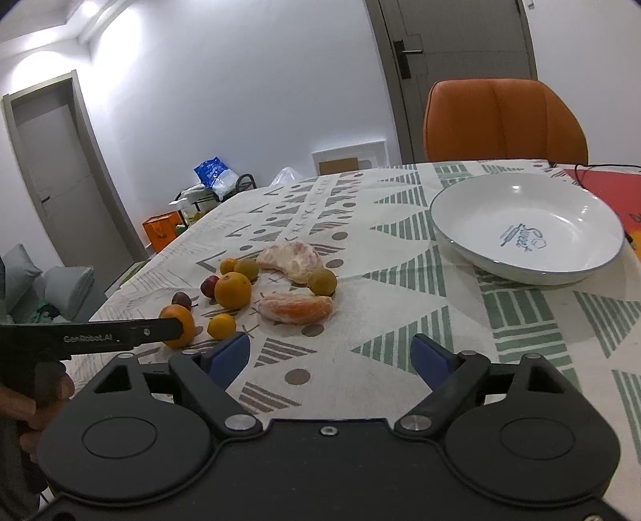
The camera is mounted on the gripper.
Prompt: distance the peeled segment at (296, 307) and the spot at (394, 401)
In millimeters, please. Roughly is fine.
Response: 114 mm

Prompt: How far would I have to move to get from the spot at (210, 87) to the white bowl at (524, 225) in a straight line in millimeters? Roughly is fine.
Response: 2077 mm

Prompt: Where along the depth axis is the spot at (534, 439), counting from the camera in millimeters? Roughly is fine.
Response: 43 mm

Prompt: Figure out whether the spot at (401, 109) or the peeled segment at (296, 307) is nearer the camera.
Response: the peeled segment at (296, 307)

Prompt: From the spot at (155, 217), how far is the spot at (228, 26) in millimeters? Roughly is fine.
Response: 1717 mm

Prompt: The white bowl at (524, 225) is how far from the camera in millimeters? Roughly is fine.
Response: 277 mm

